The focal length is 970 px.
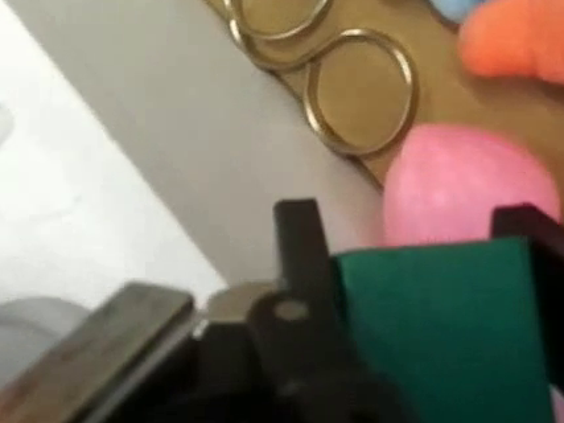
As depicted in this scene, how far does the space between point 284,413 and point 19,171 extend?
0.380 ft

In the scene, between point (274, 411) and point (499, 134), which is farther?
point (499, 134)

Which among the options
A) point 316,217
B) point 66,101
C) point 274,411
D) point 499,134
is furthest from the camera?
point 499,134

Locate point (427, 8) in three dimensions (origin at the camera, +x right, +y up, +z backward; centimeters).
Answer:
(3.7, 5.2, -24.8)

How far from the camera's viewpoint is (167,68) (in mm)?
230

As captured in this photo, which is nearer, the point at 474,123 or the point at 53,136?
the point at 53,136

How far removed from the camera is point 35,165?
19.5cm

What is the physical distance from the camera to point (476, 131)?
227 mm

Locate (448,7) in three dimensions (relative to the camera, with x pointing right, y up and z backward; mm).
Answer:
(40, 49, -231)

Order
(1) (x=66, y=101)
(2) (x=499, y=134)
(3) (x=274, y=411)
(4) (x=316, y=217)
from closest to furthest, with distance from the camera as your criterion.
(3) (x=274, y=411) → (4) (x=316, y=217) → (1) (x=66, y=101) → (2) (x=499, y=134)

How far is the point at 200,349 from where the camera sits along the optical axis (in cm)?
12.5

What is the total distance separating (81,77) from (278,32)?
0.087m

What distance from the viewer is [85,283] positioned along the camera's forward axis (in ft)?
0.625

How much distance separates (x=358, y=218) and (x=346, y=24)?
5.6cm

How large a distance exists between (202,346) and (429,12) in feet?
0.484

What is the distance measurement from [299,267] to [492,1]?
0.350ft

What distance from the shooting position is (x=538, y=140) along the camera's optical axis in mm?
236

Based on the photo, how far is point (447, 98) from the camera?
247 millimetres

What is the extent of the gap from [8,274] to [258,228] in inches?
2.06

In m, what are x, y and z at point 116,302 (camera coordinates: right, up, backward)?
(-0.021, -0.011, -0.124)

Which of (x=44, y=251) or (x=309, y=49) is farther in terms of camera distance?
(x=309, y=49)

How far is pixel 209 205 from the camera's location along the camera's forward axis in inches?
7.68

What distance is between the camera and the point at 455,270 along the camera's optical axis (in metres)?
0.151
